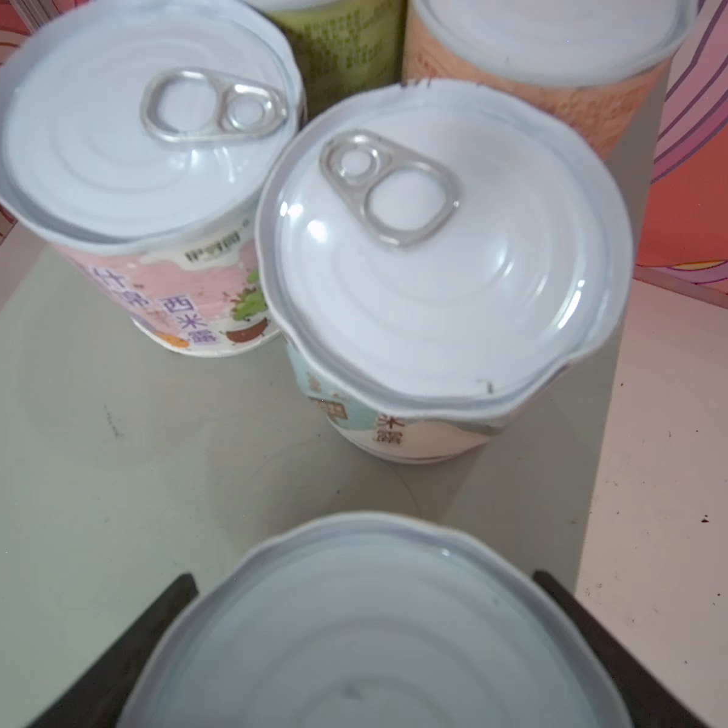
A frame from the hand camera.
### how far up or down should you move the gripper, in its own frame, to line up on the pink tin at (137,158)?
8.5 cm up

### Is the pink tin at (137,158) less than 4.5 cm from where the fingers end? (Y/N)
N

